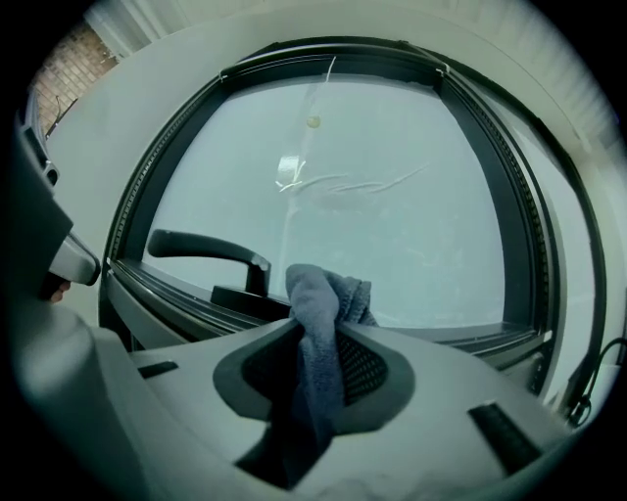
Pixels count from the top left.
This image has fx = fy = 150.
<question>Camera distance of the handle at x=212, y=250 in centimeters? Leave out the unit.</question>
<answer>8.1</answer>
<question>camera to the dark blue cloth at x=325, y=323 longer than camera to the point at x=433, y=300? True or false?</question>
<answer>false</answer>
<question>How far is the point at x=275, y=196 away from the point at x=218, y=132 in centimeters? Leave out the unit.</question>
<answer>33.2</answer>
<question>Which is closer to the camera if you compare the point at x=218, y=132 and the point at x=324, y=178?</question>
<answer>point at x=324, y=178</answer>
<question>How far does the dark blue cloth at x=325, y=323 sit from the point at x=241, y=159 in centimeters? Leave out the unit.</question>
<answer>33.1</answer>
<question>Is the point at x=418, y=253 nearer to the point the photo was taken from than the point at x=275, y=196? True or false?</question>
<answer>true</answer>
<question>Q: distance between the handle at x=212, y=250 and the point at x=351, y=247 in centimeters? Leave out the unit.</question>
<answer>15.9</answer>
